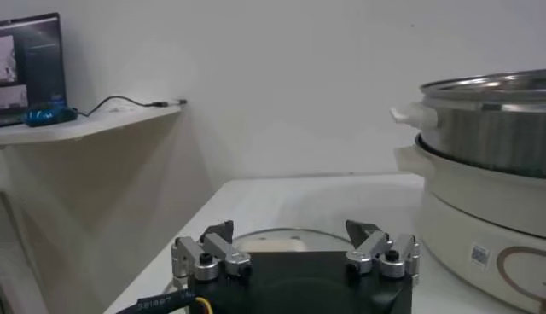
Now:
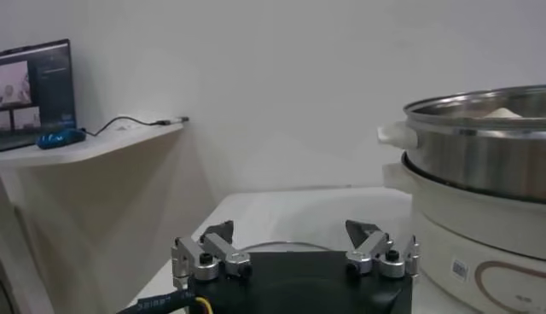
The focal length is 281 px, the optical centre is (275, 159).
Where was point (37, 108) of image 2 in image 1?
[24, 87]
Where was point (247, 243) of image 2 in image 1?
[249, 230]
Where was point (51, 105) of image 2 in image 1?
[39, 84]
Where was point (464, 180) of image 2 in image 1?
[487, 159]
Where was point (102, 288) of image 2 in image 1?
[94, 276]
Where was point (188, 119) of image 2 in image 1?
[186, 102]
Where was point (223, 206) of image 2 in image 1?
[221, 194]
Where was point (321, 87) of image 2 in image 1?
[325, 70]
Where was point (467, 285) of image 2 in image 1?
[488, 272]
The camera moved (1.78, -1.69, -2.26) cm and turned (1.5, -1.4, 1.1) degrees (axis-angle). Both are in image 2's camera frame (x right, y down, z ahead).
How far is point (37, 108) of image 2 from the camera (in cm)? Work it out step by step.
Same point in image 1: (24, 87)
Lens distortion: small
With the camera's turn undone = (24, 87) rotated by (-1.5, 1.4, -1.1) degrees = (36, 101)
Shift in y = 101 - 108 = -7 px, too small to triangulate
Depth ~ 77.9 cm
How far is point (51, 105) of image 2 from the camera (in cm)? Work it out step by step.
Same point in image 1: (39, 84)
Lens distortion: small
With the camera's turn undone = (39, 84) rotated by (-1.5, 1.4, -1.1) degrees = (51, 98)
Shift in y = 98 - 105 = -7 px, too small to triangulate
Depth ~ 76.8 cm
